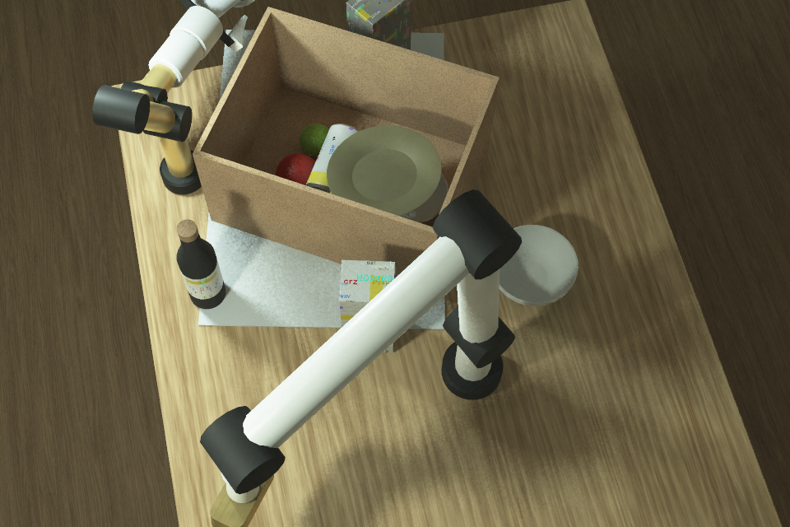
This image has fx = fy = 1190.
Question: From point (331, 191), how far is the plate at (385, 169)?
Options: 10 centimetres | 19 centimetres
Answer: 10 centimetres

Question: Tell me how much more distant point (93, 476) is than the bottle at (199, 267).
Options: 35 centimetres | 23 centimetres | 80 centimetres | 53 centimetres
Answer: 80 centimetres

Question: please estimate depth for the plate at (385, 169)
Options: 130 centimetres | 193 centimetres | 59 centimetres | 88 centimetres
Answer: 193 centimetres

Question: Determine whether the bowl at (539, 268) is positioned at a distance of less than 300 centimetres from the camera.
Options: Yes | No
Answer: Yes

Question: Point (331, 191) — depth?
Options: 52 centimetres | 99 centimetres | 190 centimetres | 27 centimetres
Answer: 190 centimetres

